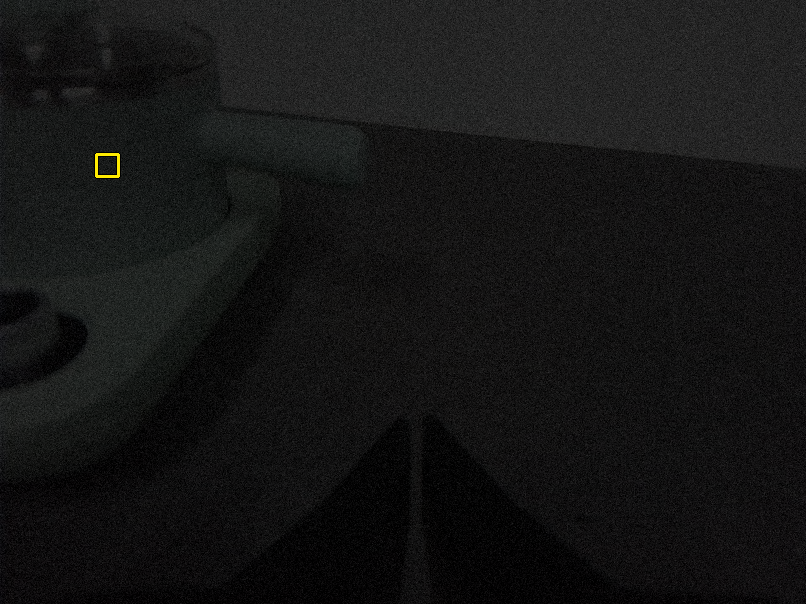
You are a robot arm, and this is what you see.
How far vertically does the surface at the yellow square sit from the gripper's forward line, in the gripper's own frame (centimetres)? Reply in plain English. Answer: Moving 3.6 cm up aligns it.
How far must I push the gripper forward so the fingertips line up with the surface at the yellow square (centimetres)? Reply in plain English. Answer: Approximately 15.7 cm.
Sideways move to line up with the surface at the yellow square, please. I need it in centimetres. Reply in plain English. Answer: Best guess: 13.8 cm left.
